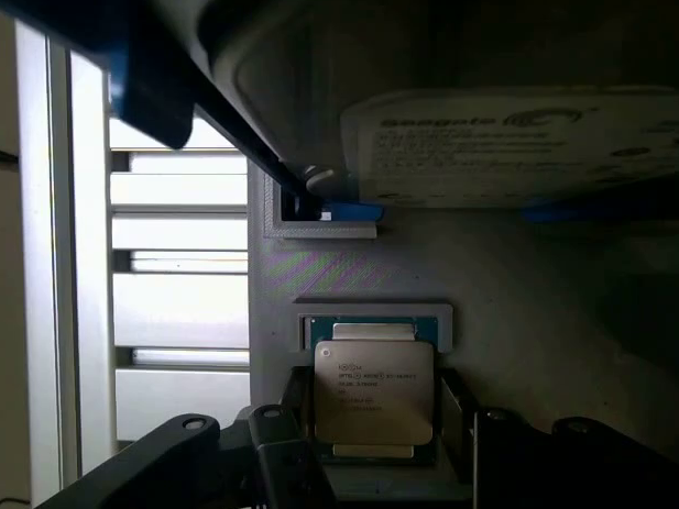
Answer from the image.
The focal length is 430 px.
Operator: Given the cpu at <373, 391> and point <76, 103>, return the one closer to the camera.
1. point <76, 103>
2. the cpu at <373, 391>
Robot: 2
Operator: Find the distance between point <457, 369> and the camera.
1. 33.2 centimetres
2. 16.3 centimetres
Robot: 2
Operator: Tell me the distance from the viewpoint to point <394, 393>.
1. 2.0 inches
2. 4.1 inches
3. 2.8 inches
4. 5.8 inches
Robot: 4
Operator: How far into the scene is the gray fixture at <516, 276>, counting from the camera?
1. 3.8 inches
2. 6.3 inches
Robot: 2
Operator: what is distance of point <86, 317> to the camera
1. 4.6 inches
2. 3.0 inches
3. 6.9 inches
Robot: 3
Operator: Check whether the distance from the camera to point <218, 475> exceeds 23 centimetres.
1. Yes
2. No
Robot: 2
